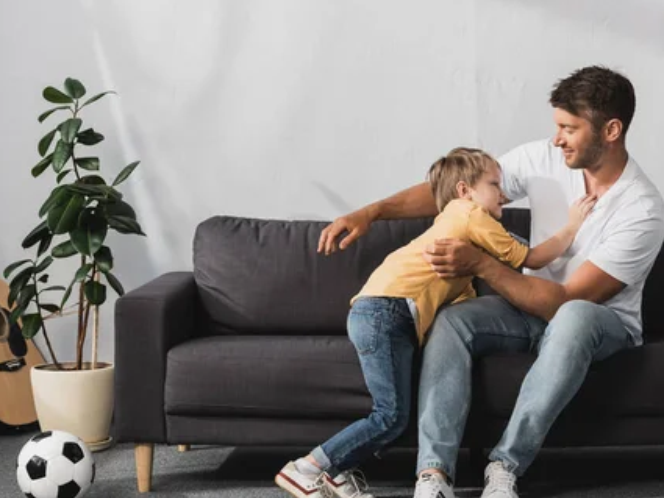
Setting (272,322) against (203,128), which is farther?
(203,128)

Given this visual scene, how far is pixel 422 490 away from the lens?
104 inches

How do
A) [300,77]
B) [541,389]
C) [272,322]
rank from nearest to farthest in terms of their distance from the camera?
1. [541,389]
2. [272,322]
3. [300,77]

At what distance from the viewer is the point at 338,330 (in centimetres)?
333

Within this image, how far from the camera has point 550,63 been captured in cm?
384

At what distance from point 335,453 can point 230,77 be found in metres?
1.62

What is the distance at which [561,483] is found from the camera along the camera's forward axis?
302cm

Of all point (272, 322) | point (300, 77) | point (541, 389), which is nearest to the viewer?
point (541, 389)

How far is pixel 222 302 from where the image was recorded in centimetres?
334

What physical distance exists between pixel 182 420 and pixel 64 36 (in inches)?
64.3

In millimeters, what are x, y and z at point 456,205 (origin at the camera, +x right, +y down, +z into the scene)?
(306, -107, 2878)

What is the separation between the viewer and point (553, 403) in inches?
106

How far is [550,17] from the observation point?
3.83 meters

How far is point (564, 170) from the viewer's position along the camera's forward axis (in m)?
3.09

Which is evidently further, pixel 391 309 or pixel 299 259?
pixel 299 259

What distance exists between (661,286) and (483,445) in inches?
29.6

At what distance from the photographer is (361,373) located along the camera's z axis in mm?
2863

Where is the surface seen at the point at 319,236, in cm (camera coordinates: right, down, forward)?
(-4, -4, 342)

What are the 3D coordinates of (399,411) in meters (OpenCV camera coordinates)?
(0.16, 0.38, 2.77)

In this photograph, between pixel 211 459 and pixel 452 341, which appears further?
pixel 211 459

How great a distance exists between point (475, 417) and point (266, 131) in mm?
1459

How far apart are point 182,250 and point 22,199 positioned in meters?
0.58

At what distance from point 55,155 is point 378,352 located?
1404mm
